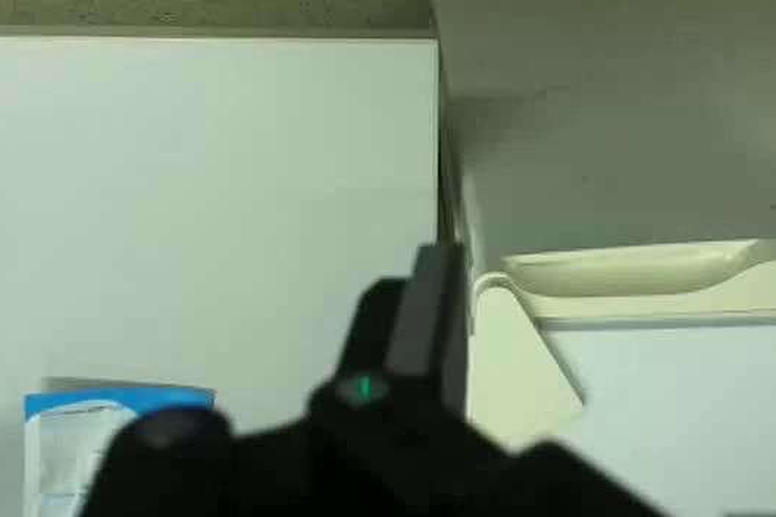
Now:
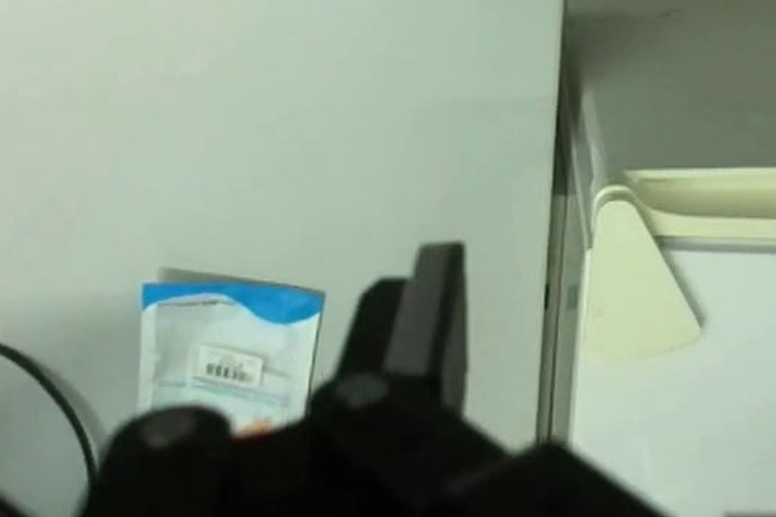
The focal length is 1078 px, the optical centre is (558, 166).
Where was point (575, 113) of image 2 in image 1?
[457, 197]
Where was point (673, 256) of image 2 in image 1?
[552, 337]
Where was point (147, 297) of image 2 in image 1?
[30, 408]
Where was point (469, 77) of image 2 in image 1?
[350, 169]
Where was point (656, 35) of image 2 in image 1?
[533, 116]
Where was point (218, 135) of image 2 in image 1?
[98, 240]
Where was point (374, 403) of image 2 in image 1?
on the gripper
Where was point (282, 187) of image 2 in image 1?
[167, 287]
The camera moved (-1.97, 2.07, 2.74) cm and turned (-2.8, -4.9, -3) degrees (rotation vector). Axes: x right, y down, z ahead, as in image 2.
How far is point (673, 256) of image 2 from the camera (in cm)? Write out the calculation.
Same point in image 1: (552, 337)
Lens distortion: small
Corrected for the turn = (552, 337) rotated by (2.8, 4.9, 3) degrees = (637, 286)
Parallax in x = 637 - 673 = -36 px
Pixels from centre = 637 - 558 = 79 px
Depth = (focal length * move right - pixels from centre * move ahead) / parallax = (1078 * (-1.97) - 79 * 2.74) / (-36) = (-2123.66 - 216.46) / (-36) = -2340.12 / (-36) = 65.0 cm
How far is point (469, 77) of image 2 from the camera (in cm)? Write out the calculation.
Same point in image 1: (350, 169)
Lens distortion: small
Corrected for the turn = (350, 169) rotated by (2.8, 4.9, 3) degrees = (446, 108)
Parallax in y = 108 - 77 = 31 px
Pixels from centre = 108 - 166 = -58 px
Depth = (focal length * move down - pixels from centre * move ahead) / parallax = (1078 * 2.07 - (-58) * 2.74) / 31 = (2231.46 - (-158.92)) / 31 = 2390.38 / 31 = 77.1 cm
